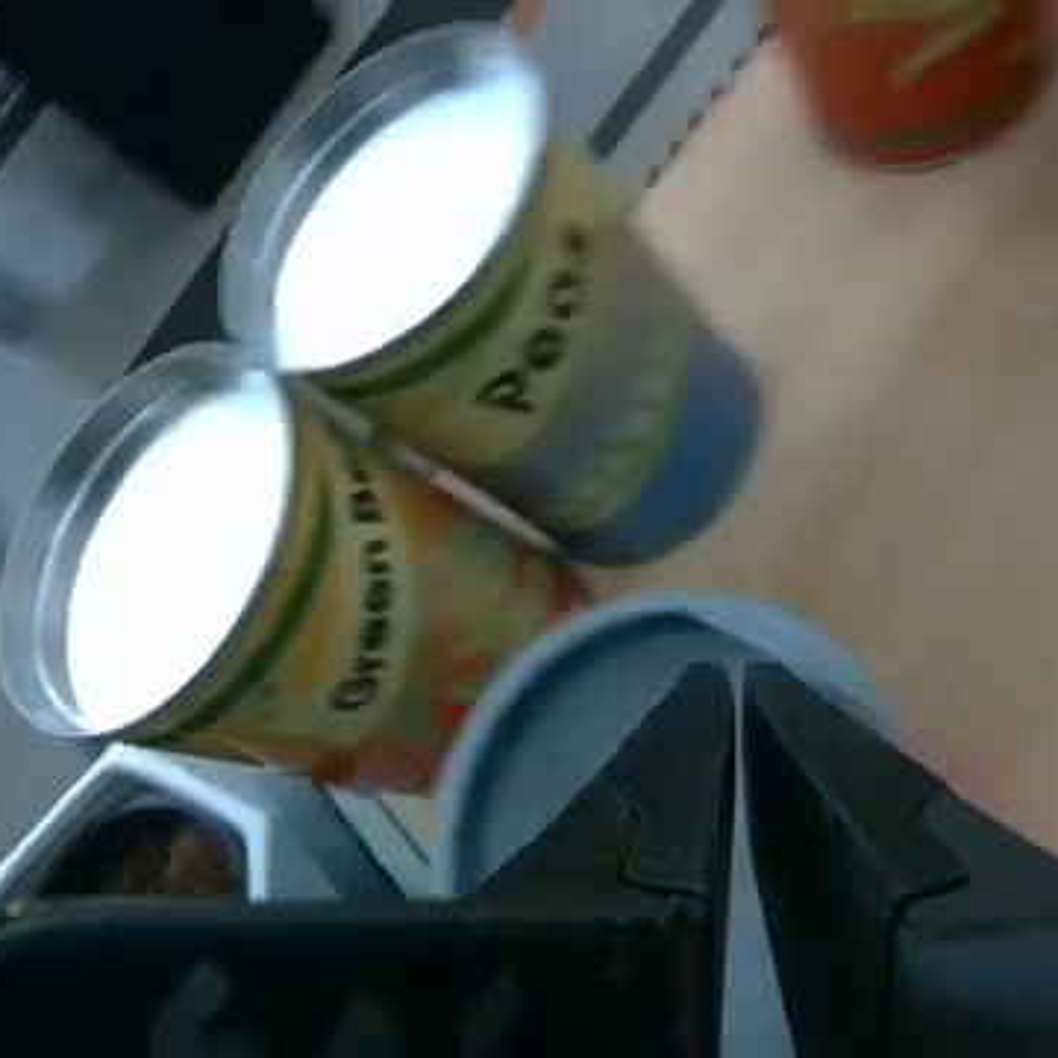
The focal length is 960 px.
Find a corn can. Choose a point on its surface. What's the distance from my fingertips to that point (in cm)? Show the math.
Where the fingertips would meet: at (737, 704), depth ≈ 11.0 cm
Corn can: at (924, 72), depth ≈ 20.2 cm
Ahead = object depth - fingertip depth = 20.2 - 11.0 = 9.2 cm
Right of the fingertips ≈ 4.9 cm
Down from the fingertips ≈ -11.9 cm
Total distance = √(ahead² + right² + down²) = √(9.2² + 4.9² + (-11.9)²) = 15.8 cm
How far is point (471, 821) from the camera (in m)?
0.127
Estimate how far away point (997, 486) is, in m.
0.194
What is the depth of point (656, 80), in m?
1.753
